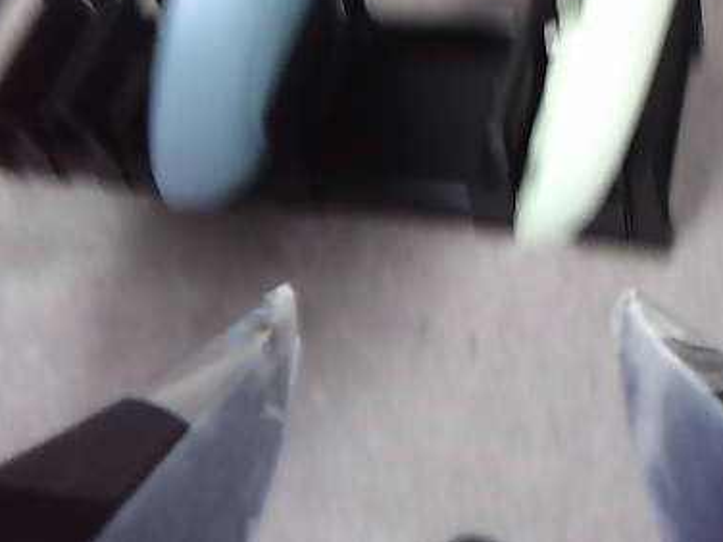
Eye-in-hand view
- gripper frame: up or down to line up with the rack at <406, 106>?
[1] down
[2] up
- [1]
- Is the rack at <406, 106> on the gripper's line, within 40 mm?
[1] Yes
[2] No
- [2]
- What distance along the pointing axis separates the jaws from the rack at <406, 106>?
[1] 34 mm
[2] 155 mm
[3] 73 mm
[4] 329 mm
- [4]
